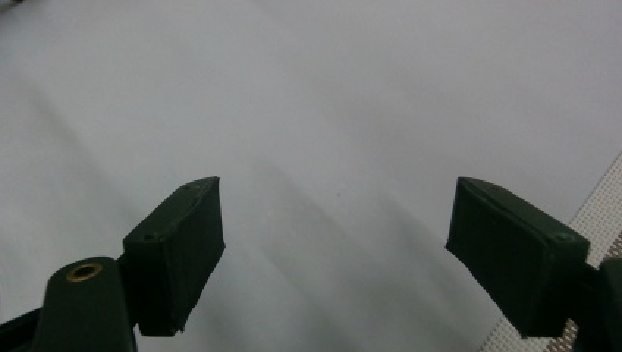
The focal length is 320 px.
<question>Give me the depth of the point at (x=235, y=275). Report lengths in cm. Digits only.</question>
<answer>11.9</answer>
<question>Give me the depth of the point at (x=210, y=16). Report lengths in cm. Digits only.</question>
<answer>17.0</answer>
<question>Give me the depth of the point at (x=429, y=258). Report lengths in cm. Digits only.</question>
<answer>11.9</answer>
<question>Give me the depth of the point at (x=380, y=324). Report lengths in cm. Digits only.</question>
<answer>11.1</answer>
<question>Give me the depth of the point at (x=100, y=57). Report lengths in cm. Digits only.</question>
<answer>16.3</answer>
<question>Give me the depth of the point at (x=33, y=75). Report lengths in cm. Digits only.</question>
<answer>16.0</answer>
